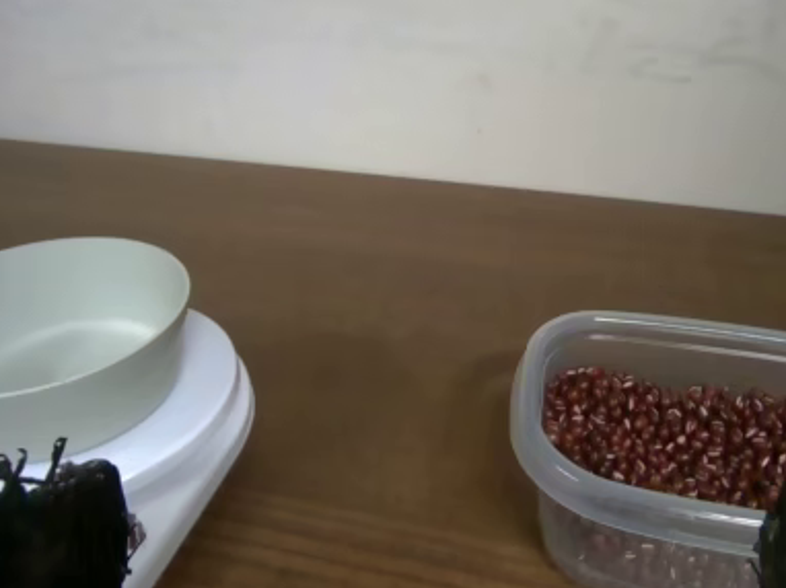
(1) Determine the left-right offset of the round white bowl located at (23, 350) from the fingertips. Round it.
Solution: Left by 21 cm
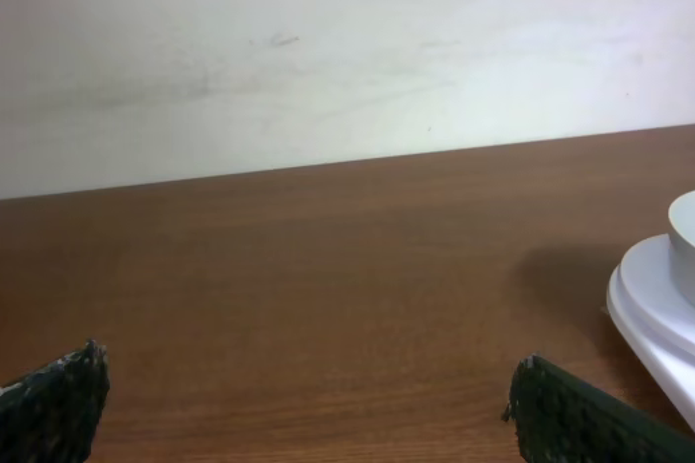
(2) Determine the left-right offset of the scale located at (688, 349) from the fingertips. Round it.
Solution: Right by 22 cm
